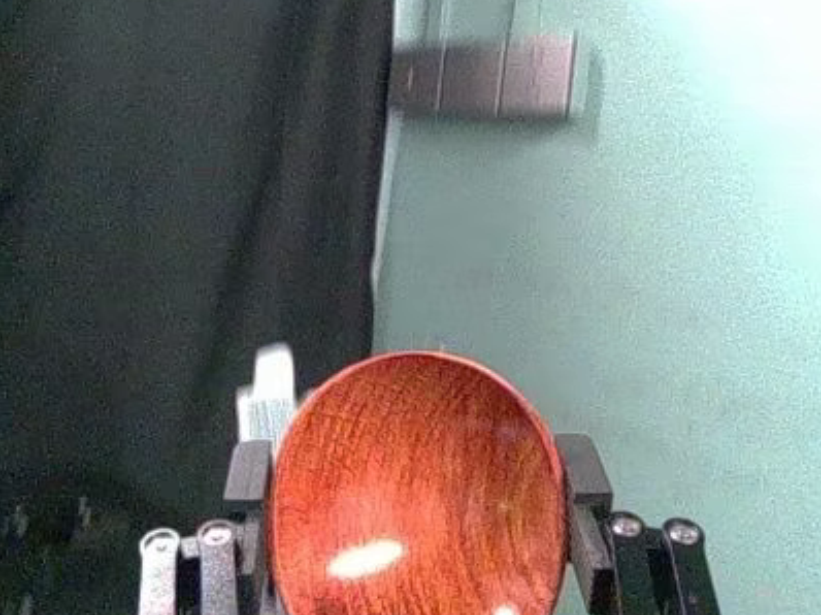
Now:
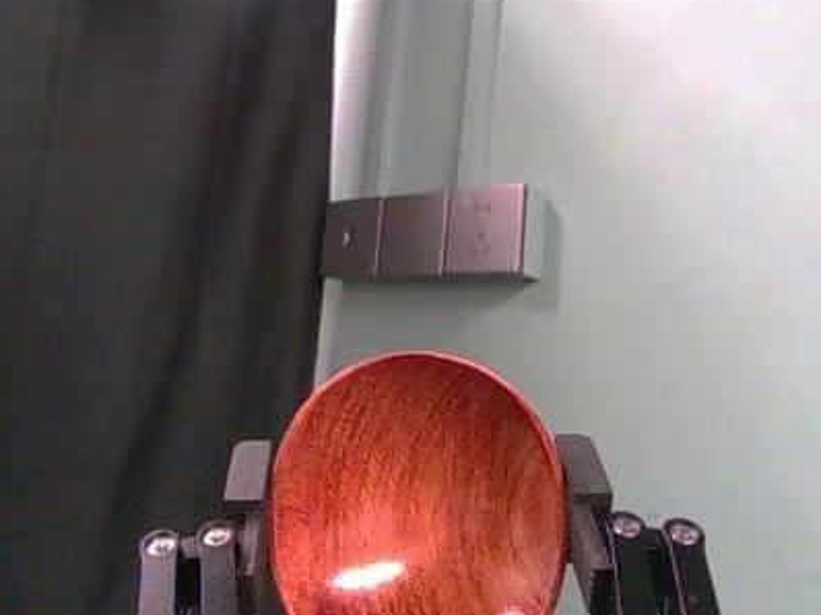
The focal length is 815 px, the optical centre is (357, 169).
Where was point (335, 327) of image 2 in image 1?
[396, 156]
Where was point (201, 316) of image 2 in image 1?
[284, 145]
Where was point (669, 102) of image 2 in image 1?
out of view
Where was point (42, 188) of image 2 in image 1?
[151, 33]
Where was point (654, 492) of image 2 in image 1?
[668, 289]
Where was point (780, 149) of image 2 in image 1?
[802, 10]
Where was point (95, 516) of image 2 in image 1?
[205, 306]
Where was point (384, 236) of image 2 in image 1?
[445, 77]
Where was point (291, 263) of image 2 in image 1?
[360, 100]
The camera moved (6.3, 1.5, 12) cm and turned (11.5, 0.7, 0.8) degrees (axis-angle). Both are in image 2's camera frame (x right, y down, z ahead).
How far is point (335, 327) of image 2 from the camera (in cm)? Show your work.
In image 1: (396, 156)
Lens distortion: small
With the camera's turn undone = (396, 156) rotated by (-11.5, -0.7, -0.8) degrees = (388, 321)
Shift in x = 388 - 335 = 53 px
Pixels from centre = 388 - 357 = 31 px
Depth = (focal length * move right - pixels from centre * move ahead) / shift = (815 * 6.3 - 31 * 12) / 53 = (5134.5 - 372) / 53 = 4762.5 / 53 = 89.9 cm
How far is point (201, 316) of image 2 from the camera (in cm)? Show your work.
In image 1: (284, 145)
Lens distortion: small
With the camera's turn undone = (284, 145) rotated by (-11.5, -0.7, -0.8) degrees = (274, 311)
Shift in x = 274 - 201 = 73 px
Pixels from centre = 274 - 357 = -83 px
Depth = (focal length * move right - pixels from centre * move ahead) / shift = (815 * 6.3 - (-83) * 12) / 73 = (5134.5 - (-996)) / 73 = 6130.5 / 73 = 84.0 cm
